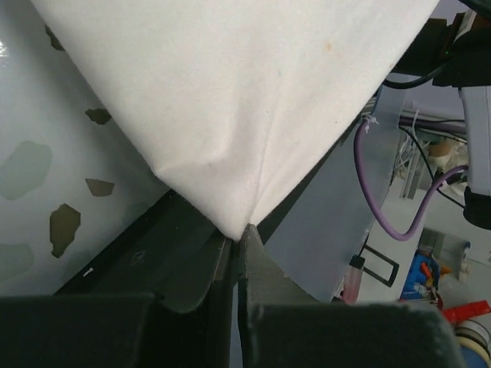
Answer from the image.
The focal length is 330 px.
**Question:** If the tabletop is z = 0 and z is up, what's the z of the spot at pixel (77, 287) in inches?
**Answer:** 0.0

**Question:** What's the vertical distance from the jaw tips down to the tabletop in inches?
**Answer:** 1.6

